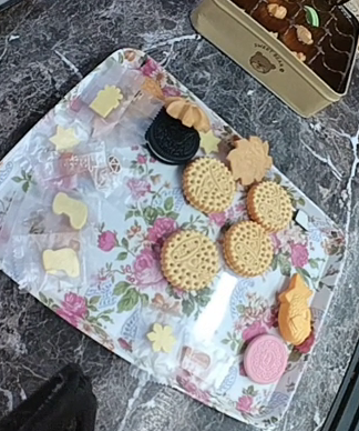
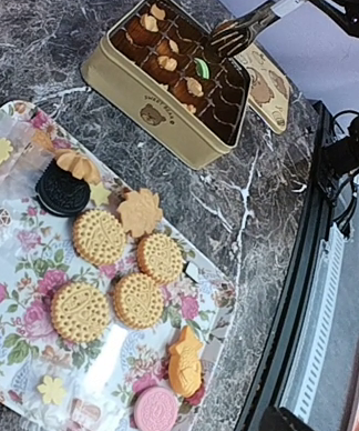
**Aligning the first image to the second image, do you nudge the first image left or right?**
Left

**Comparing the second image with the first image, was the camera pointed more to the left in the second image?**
No

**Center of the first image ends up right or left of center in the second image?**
Left

